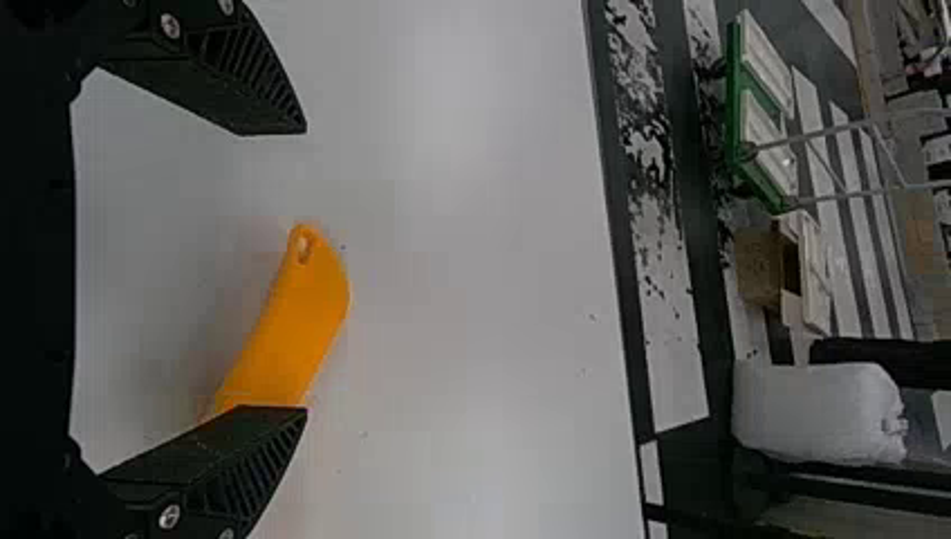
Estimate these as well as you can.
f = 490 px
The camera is 0.22 m above the work surface.
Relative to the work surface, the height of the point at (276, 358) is 0.02 m.
